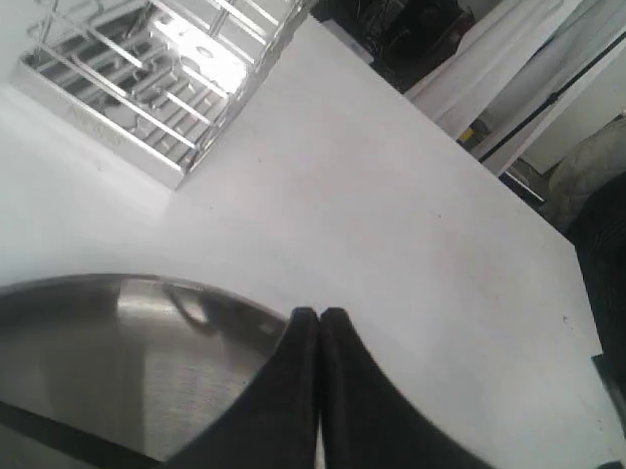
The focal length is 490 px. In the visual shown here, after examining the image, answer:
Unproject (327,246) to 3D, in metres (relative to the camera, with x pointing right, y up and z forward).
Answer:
(0.010, -0.008, 0.326)

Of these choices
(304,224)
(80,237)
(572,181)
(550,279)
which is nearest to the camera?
(80,237)

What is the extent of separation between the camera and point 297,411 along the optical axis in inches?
2.96

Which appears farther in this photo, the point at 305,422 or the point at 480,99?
the point at 480,99

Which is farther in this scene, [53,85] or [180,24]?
[180,24]

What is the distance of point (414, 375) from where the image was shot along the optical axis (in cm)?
29.5

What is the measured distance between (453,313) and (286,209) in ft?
0.49

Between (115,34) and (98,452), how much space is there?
26.0 cm

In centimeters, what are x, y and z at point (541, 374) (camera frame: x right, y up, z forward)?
(17.6, -10.8, 39.0)

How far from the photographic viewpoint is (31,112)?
0.809 feet

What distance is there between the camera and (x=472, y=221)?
502 millimetres

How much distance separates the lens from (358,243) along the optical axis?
1.146 ft

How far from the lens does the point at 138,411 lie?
187mm

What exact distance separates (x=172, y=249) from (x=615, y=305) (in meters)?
0.52

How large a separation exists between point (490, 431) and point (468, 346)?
0.06 meters

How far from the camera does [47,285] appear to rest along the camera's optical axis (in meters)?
0.19

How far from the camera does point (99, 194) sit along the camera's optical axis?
0.24 metres

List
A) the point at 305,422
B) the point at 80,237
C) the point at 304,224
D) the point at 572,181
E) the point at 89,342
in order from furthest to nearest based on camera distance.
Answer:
the point at 572,181 > the point at 304,224 > the point at 80,237 > the point at 89,342 > the point at 305,422

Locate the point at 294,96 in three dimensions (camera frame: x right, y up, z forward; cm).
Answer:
(-1.7, 12.5, 44.2)

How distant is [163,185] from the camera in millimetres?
269

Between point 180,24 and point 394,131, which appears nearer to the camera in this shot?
point 180,24

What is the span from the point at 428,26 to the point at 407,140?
10.831 feet

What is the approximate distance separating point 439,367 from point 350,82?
1.150ft
